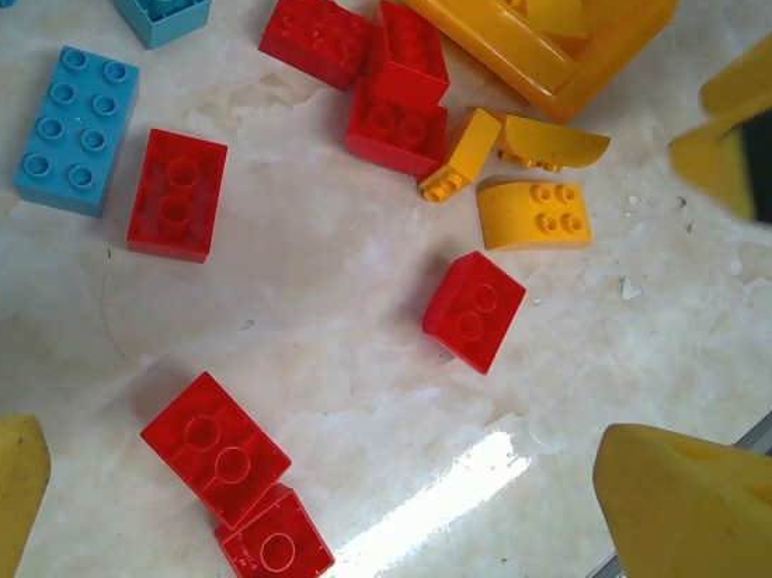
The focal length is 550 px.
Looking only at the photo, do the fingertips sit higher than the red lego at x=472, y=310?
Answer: nope
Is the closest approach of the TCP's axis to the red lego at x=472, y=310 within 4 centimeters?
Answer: nope
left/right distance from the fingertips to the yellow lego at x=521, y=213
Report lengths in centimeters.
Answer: right: 10.0 centimeters
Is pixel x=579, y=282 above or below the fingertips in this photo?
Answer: above
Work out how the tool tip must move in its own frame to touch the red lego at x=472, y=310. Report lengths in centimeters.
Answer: right: 6.8 centimeters / down: 6.4 centimeters / forward: 14.3 centimeters
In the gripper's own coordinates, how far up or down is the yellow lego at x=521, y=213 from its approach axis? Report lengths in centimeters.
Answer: down: 3.5 centimeters
